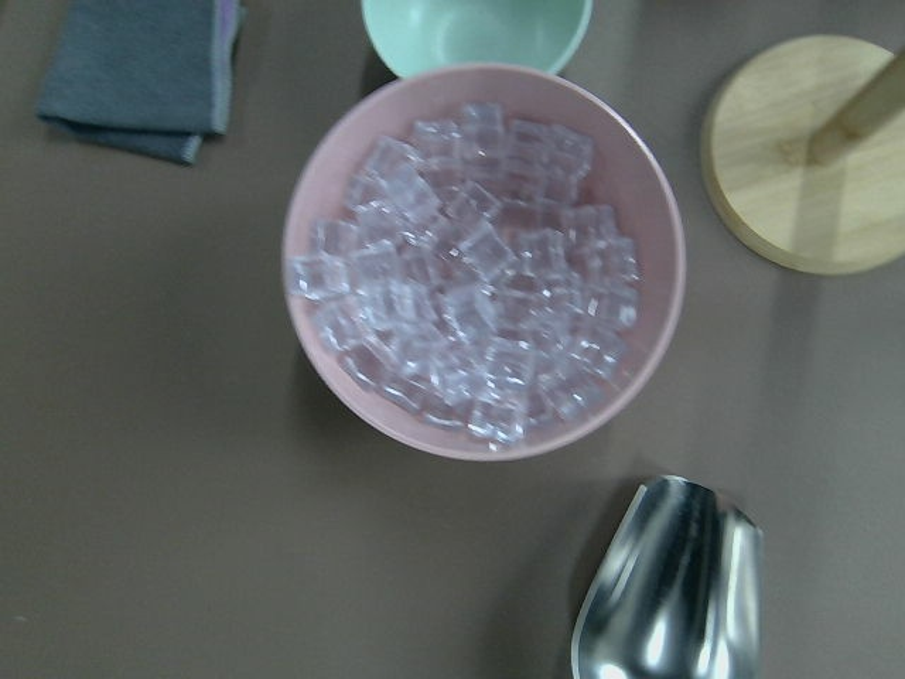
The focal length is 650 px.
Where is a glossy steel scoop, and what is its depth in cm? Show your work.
Location: (670, 608)
Edge pixels: (594, 577), (758, 580)
Size in pixels = sqrt((758 - 594)^2 + (580 - 577)^2) = 164 px
Physical size ≈ 8.6 cm
Distance = focal length * physical size / size in pixels = 650 * 8.6 / 164 = 34.1 cm
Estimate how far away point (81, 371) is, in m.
0.424
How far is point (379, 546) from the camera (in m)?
0.405
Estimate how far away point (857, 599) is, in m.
0.390
